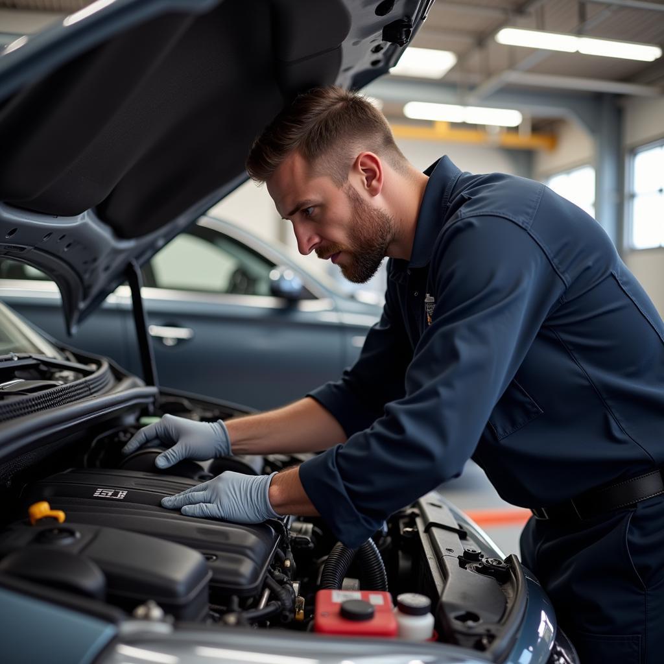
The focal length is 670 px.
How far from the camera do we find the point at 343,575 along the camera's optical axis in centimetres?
138

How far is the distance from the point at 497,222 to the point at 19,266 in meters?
2.85

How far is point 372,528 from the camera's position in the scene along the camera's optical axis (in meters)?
1.12

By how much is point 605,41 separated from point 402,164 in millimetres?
6235

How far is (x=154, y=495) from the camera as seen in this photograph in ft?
4.26

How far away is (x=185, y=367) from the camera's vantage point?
3.36 m

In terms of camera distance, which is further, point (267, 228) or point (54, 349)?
point (267, 228)

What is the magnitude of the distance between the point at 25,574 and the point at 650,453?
1.05m

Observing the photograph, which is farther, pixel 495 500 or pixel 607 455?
pixel 495 500

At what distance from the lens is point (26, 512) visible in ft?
4.05

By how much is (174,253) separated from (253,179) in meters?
2.54

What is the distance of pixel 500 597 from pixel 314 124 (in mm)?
976

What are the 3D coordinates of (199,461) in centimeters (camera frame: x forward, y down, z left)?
(162, 31, 32)

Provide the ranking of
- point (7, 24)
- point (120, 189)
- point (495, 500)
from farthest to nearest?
point (7, 24) > point (495, 500) > point (120, 189)

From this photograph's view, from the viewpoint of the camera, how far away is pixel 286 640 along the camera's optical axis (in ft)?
2.76

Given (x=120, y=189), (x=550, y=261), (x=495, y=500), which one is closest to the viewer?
(x=550, y=261)

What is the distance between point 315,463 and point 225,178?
1.03m

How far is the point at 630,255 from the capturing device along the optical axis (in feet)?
32.6

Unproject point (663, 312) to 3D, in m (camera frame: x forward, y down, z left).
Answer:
(8.95, -0.25, -4.40)

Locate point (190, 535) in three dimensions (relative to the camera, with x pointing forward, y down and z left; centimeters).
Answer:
(114, 34, 24)

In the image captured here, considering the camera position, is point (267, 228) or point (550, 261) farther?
point (267, 228)

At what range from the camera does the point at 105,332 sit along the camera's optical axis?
333 cm

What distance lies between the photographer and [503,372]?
3.58 feet
